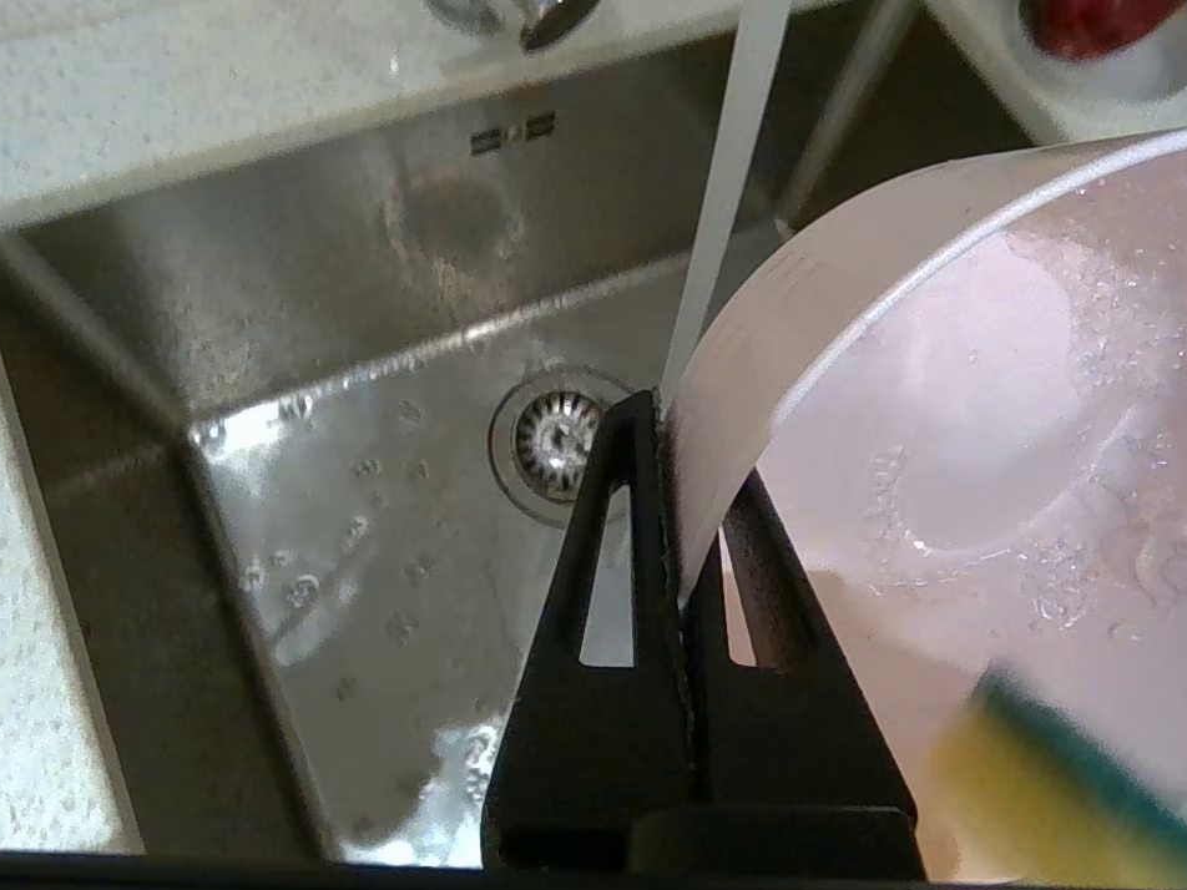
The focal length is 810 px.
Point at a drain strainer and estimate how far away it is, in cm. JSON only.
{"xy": [554, 406], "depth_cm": 57.1}
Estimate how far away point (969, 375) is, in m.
0.16
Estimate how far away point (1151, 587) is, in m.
0.17
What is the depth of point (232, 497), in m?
0.53
